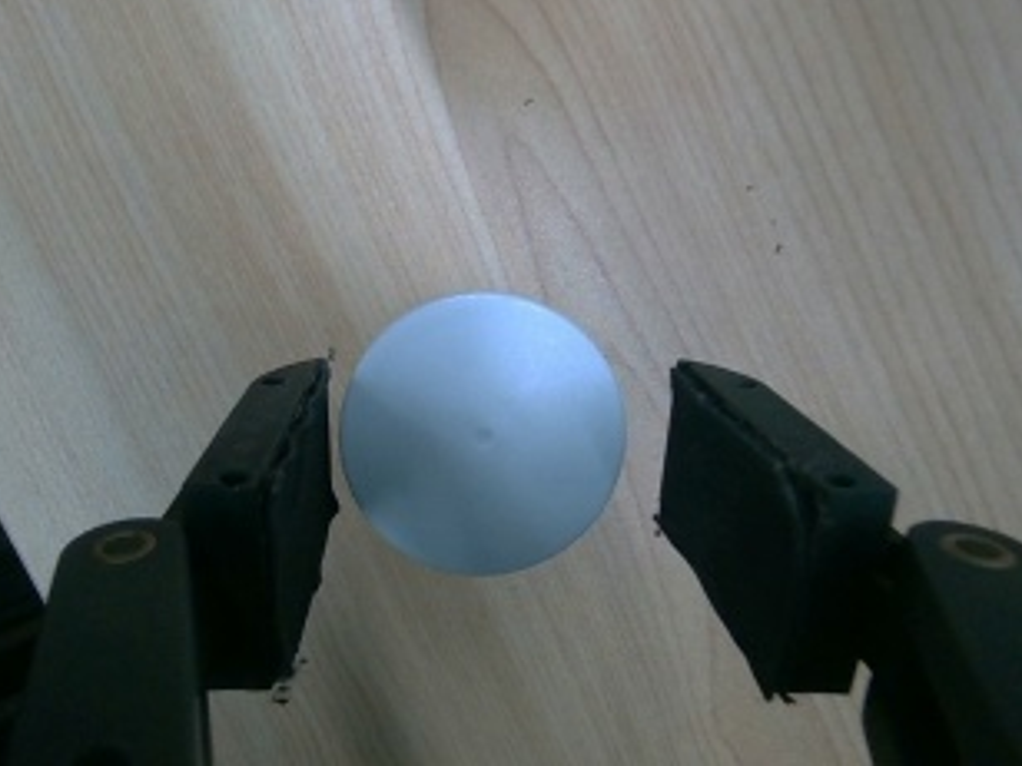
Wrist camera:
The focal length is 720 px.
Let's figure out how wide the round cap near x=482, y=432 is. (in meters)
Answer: 0.039
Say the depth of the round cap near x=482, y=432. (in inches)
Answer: 3.9
